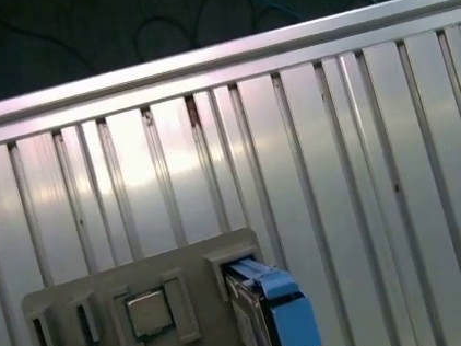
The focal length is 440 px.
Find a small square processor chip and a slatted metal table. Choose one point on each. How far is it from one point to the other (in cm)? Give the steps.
Small square processor chip: at (150, 315), depth ≈ 35.6 cm
Slatted metal table: at (356, 161), depth ≈ 38.6 cm
Offset across the image ≈ 22.4 cm
Depth offset = 38.6 − 35.6 = 3.0 cm
Straight-line distance = √(offset across the image² + depth offset²) = √(22.4² + 3.0²) = 22.6 cm
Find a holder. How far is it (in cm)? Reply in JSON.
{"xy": [67, 304], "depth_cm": 36.2}
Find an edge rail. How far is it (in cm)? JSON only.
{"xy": [161, 78], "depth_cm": 38.2}
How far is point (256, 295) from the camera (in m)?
0.230
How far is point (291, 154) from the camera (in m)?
0.384
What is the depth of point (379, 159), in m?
0.387
